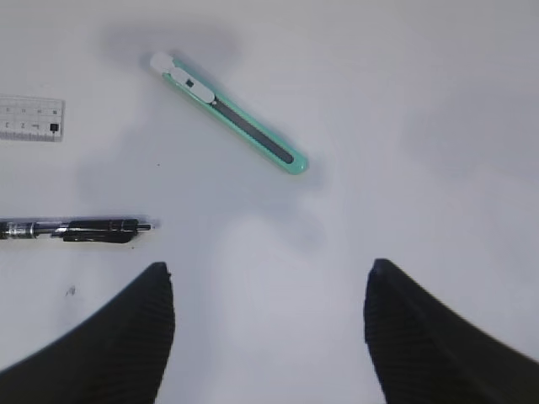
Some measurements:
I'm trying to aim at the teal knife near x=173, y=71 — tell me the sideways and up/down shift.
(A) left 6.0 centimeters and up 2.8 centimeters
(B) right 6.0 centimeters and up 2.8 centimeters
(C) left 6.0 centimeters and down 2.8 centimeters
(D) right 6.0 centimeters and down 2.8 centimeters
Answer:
A
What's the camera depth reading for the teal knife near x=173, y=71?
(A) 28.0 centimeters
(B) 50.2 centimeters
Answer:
A
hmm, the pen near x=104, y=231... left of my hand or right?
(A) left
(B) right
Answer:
A
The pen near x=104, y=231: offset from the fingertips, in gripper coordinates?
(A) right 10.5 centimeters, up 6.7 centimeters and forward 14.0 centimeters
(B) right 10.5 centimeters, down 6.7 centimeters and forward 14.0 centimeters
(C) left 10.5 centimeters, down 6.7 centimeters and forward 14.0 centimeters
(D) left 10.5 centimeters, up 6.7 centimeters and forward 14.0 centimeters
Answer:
C
